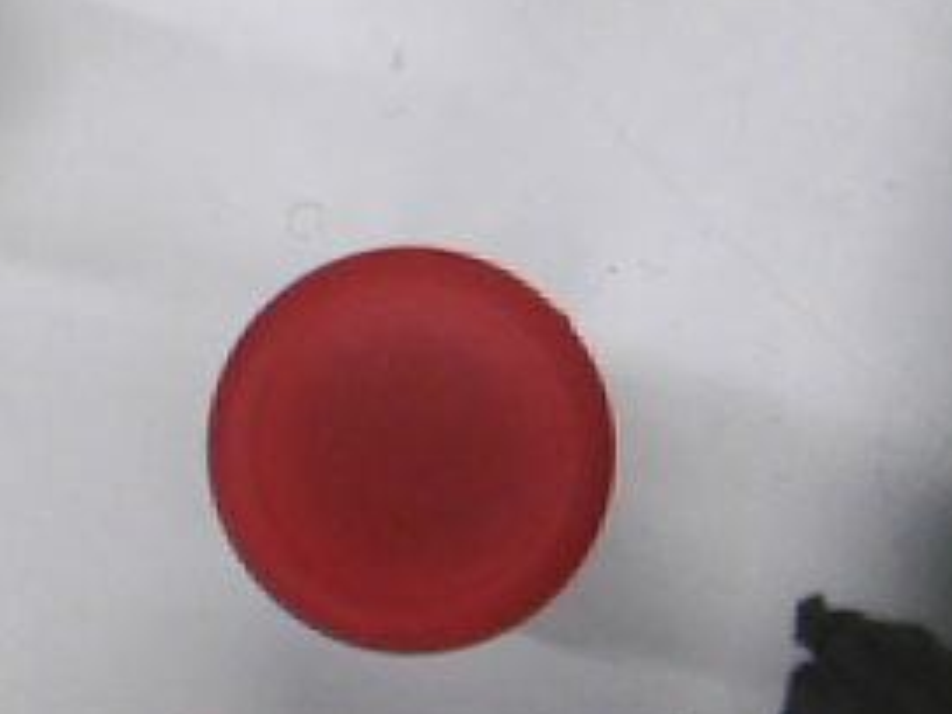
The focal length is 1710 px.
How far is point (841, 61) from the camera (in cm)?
23.6
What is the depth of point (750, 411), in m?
0.23
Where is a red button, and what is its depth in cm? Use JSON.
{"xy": [414, 418], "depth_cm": 16.0}
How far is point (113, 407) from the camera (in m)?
0.24
